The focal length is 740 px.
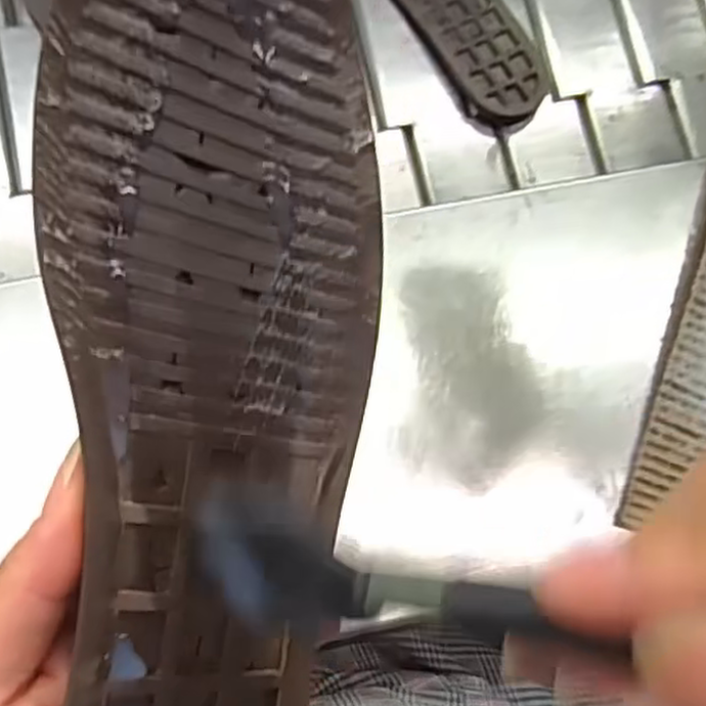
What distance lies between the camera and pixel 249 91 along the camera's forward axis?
0.172 meters

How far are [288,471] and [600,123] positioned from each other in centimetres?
50.6

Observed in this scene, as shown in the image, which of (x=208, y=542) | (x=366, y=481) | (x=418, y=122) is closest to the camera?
(x=208, y=542)

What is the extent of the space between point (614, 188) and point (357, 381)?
1.297 ft

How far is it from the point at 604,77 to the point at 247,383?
0.537m

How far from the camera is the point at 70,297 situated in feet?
0.468

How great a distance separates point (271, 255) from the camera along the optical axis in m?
0.172

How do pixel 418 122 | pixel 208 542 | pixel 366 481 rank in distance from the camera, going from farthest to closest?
1. pixel 418 122
2. pixel 366 481
3. pixel 208 542

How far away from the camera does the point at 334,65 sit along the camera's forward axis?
0.601ft

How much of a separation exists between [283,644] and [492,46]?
0.520 meters

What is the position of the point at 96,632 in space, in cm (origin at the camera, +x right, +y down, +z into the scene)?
(-5.3, 5.7, 13.9)

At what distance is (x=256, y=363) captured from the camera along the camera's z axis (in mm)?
167

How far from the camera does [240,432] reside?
0.164 m

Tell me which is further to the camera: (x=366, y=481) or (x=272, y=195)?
(x=366, y=481)

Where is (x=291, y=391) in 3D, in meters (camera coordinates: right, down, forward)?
(-0.015, 0.010, 0.172)

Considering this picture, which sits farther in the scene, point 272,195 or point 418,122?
point 418,122

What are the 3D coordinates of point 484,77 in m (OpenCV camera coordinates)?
(0.084, -0.182, 0.583)

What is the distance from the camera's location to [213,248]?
0.164m

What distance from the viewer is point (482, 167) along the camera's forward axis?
0.571 m

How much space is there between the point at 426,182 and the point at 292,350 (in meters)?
0.404

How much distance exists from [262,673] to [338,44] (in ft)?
0.478

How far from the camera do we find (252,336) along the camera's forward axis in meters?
0.167
